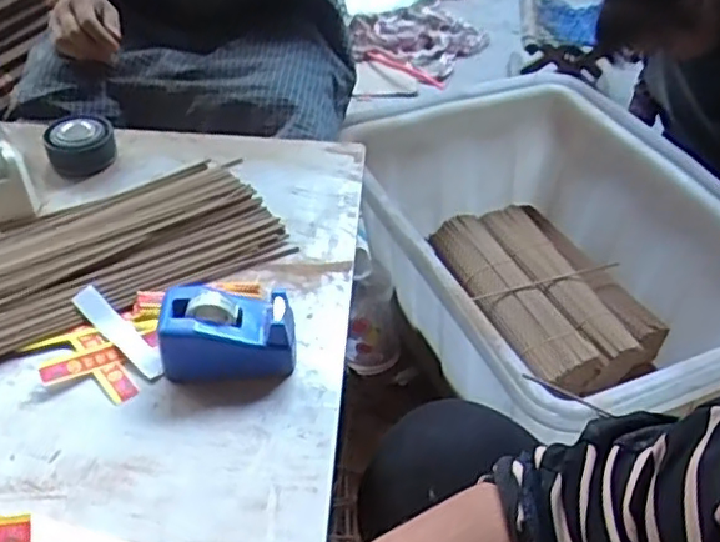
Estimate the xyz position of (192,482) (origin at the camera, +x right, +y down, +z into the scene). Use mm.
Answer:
(-113, 142, 500)

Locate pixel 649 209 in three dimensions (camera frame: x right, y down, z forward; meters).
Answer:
(0.412, -0.088, 1.056)

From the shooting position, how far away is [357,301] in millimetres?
1028

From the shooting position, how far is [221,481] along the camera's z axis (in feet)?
1.652

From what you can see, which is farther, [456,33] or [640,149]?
[456,33]

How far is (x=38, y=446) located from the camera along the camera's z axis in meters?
0.515

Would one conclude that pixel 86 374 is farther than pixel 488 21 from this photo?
No

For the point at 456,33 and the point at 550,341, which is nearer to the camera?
the point at 550,341

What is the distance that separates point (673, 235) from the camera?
1.024 meters

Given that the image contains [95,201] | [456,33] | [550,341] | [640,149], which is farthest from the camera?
[456,33]

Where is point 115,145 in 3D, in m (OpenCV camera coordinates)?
(-0.254, -0.130, 0.770)

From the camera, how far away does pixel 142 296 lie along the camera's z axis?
23.99 inches

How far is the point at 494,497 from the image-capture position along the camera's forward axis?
13.74 inches

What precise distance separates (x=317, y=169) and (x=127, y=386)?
12.42 inches

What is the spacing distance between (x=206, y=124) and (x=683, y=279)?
2.149 ft

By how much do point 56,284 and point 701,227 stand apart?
80.1 centimetres

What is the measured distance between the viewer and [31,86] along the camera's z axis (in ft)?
2.825

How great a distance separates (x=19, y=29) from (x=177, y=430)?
0.771 meters

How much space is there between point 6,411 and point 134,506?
132mm

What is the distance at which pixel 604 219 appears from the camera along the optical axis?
1.098 m

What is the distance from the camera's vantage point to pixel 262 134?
2.698ft

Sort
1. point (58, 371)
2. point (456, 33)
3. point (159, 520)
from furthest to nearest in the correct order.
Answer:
point (456, 33) > point (58, 371) > point (159, 520)

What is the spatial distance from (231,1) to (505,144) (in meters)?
0.450
